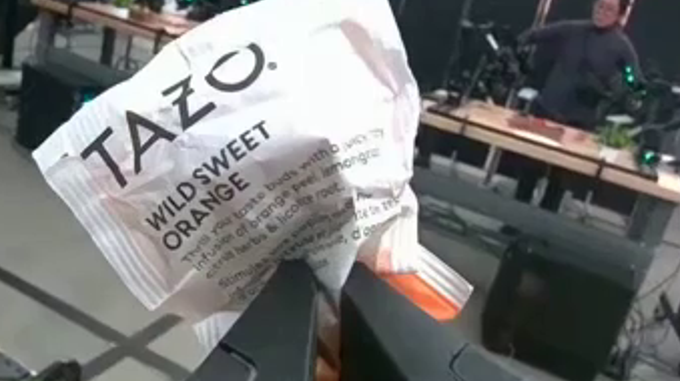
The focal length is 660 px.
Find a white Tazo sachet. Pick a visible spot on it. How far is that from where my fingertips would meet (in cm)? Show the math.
Where the fingertips would meet: pixel (336, 296), depth ≈ 10.9 cm
White Tazo sachet: pixel (225, 169), depth ≈ 10.3 cm
Ahead = object depth - fingertip depth = 10.3 - 10.9 = -0.6 cm
Right of the fingertips ≈ -1.8 cm
Down from the fingertips ≈ -2.1 cm
Total distance = √(ahead² + right² + down²) = √((-0.6)² + (-1.8)² + (-2.1)²) = 2.8 cm
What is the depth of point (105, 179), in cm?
10.9
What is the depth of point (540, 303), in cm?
267.3
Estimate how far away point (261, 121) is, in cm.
10.2
